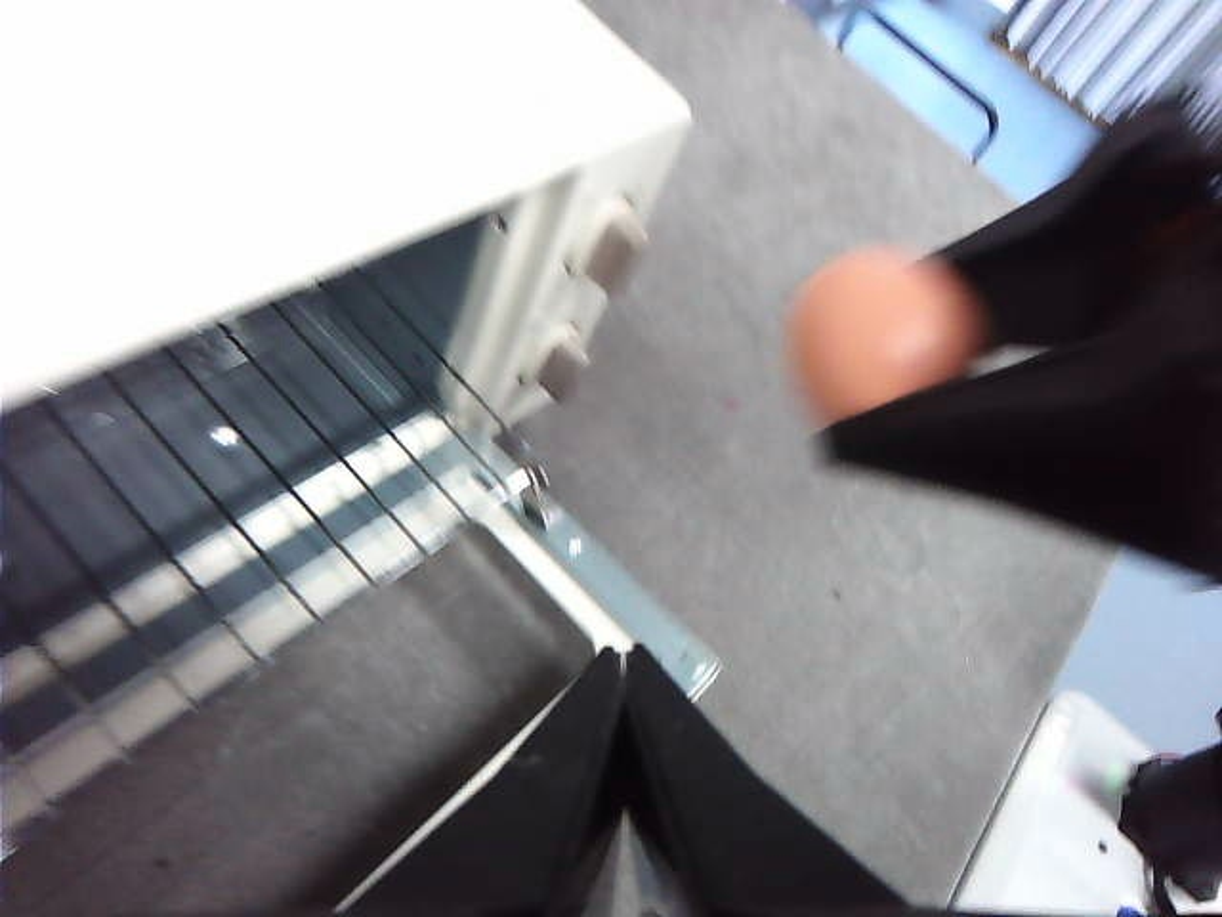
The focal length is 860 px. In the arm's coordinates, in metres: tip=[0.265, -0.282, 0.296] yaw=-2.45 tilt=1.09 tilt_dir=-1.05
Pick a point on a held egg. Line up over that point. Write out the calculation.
Held egg: at (879, 335)
Where the gripper would land: below the image
Gap right in the image ≈ 0.053 m
Gap up in the image ≈ 0.082 m
Image right, in the arm's axes = (cos(yaw), sin(yaw)) = (cos(-2.45), sin(-2.45)) = (-0.770, -0.638)
Image up, in the arm's axes = (-sin(yaw), cos(yaw)) = (0.638, -0.770)
Move = gap right * image right + gap up * image up = 0.053 * (-0.770, -0.638) + 0.082 * (0.638, -0.770) = (0.012, -0.097) m
New position = tip + move = (0.265, -0.282) + (0.012, -0.097) = (0.277, -0.379) m
Distance to move = sqrt(0.012^2 + (-0.097)^2) = 0.098 m
Already lined up (within 0.02 m)? 0.098 >= 0.02, so no
